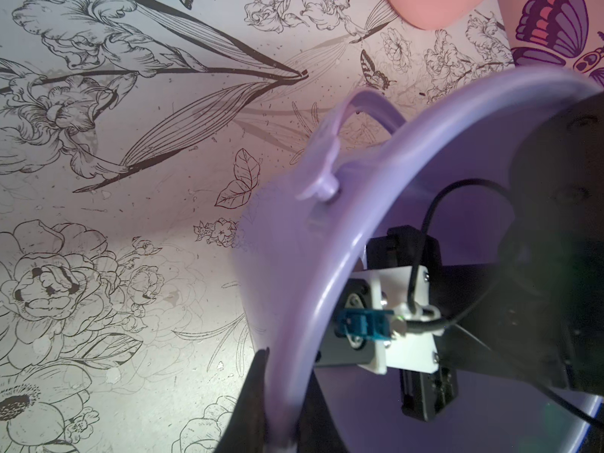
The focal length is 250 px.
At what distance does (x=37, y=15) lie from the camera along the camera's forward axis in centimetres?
20.2

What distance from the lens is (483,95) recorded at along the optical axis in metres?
0.071

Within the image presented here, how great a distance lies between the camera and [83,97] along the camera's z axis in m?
0.211

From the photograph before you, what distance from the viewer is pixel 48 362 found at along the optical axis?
0.185m

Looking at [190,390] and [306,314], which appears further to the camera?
[190,390]

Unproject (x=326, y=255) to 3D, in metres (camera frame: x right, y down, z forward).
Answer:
(0.006, 0.006, 0.062)

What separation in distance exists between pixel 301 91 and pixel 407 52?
203 mm

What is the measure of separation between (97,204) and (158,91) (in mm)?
117

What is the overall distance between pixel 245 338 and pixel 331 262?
221mm

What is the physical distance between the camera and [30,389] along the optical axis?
17.9cm

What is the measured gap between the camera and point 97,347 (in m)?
0.199

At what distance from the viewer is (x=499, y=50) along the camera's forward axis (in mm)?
500

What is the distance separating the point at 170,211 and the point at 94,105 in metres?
0.111

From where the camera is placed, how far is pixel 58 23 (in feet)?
0.683

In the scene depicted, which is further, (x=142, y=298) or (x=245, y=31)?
(x=245, y=31)

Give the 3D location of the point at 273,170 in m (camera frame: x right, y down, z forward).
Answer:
(-0.033, -0.059, 0.281)
